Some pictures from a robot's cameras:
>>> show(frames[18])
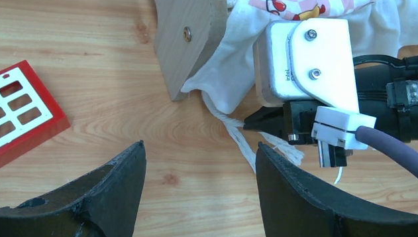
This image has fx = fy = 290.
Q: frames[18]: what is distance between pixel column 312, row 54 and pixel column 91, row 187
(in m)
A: 0.114 metres.
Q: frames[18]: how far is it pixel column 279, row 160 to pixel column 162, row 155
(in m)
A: 0.191 metres.
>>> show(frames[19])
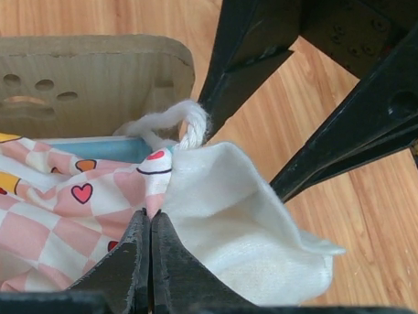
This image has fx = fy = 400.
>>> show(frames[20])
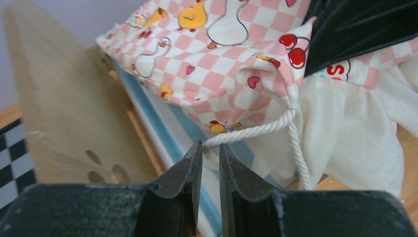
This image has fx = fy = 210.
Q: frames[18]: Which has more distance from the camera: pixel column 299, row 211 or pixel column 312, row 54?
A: Pixel column 312, row 54.
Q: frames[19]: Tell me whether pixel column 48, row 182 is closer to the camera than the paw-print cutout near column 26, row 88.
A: Yes.
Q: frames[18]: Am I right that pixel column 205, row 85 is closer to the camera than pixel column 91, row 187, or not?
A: No.
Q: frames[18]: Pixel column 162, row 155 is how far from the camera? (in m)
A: 0.290 metres.
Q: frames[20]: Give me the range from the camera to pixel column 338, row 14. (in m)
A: 0.125 metres.
